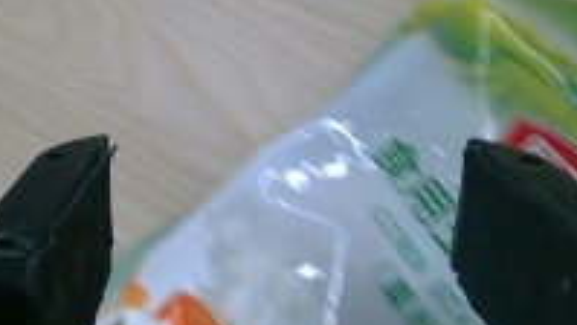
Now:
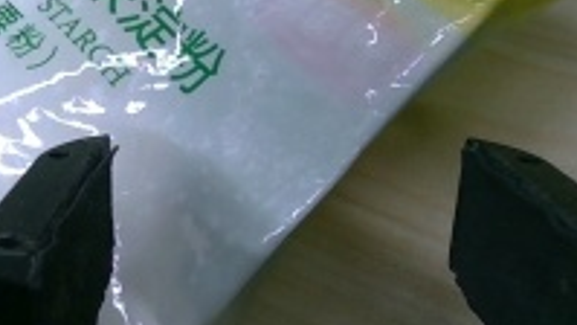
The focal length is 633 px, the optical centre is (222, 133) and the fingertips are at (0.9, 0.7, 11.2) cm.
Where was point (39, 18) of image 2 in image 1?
[432, 304]
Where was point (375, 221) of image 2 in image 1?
out of view
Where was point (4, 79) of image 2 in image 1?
out of view
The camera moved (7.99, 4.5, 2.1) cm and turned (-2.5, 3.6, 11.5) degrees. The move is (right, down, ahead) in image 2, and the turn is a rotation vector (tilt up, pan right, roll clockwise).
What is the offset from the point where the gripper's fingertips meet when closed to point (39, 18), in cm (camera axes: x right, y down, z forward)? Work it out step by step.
Match in image 1: (432, 304)
Lens distortion: small
Without the rotation = (432, 304) rotated by (2.5, -3.6, -11.5) degrees = (413, 232)
Disparity in x = 413 - 39 = 374 px
Pixels from centre = 413 - 222 = 191 px
Depth = (focal length × move right - pixels from centre × move ahead) / disparity = (633 × 7.99 - 191 × 2.1) / 374 = (5057.67 - 401.1) / 374 = 4656.57 / 374 = 12.5 cm
Right of the camera = (x - centre x) × depth / focal length = (39 - 222) × 12.5 / 633 = -3.6 cm
Down from the camera = (y - centre y) × depth / focal length = (18 - 133) × 12.5 / 633 = -2.3 cm
Offset = (right, down, depth) - fingertips = (-3.6, -2.3, 12.5) - (0.9, 0.7, 11.2) = (-4.5, -3.0, 1.3) cm
Is that point where the fingertips would close? no
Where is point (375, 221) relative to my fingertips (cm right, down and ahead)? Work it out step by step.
Match in image 1: out of view, so can't triangulate
Estimated depth ≈ 13.8 cm
Right of the camera = (x - centre x) × depth / focal length = (375 - 222) × 13.8 / 633 = 3.3 cm
Down from the camera = (y - centre y) × depth / focal length = (221 - 133) × 13.8 / 633 = 1.9 cm
Offset = (right, down, depth) - fingertips = (3.3, 1.9, 13.8) - (0.9, 0.7, 11.2) = (2.4, 1.2, 2.6) cm
Is that point where the fingertips would close? no
